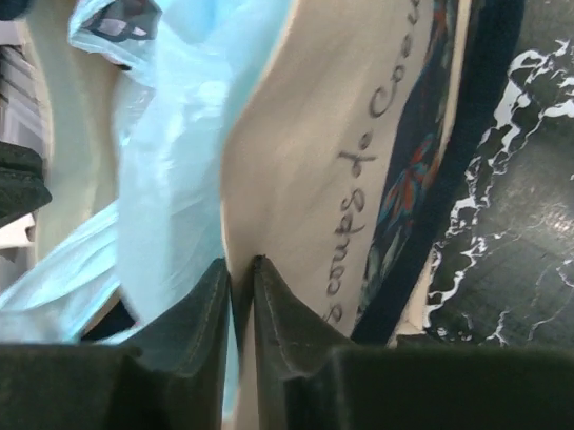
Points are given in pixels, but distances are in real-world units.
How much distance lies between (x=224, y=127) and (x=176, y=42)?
0.089ft

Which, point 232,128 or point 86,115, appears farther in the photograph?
point 86,115

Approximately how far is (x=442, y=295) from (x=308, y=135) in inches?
10.75

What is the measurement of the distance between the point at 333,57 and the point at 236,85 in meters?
0.034

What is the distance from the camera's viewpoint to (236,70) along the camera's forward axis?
0.115 m

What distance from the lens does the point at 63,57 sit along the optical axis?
195mm

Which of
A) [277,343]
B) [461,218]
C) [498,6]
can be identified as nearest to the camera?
[277,343]

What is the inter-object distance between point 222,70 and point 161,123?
0.075 ft

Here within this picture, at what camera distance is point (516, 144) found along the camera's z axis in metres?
0.320

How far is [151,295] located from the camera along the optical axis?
0.140 m

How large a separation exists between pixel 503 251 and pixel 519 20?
0.512 ft

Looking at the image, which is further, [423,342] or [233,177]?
[423,342]

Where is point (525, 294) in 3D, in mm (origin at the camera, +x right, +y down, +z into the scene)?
(169, 57, 341)

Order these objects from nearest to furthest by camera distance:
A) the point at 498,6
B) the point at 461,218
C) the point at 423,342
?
the point at 498,6 < the point at 461,218 < the point at 423,342

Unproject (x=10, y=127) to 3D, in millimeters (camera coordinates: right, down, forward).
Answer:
(-419, -133, 651)

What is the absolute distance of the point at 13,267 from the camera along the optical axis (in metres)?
0.749

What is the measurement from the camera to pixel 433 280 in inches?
14.67

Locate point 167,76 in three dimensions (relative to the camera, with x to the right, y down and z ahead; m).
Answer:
(-0.032, -0.038, 0.121)

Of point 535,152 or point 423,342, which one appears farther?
point 423,342

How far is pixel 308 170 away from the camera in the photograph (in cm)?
14.6

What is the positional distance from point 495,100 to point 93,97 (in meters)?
0.258

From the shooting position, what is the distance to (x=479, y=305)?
0.360 metres

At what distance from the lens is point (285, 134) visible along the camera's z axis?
0.441ft
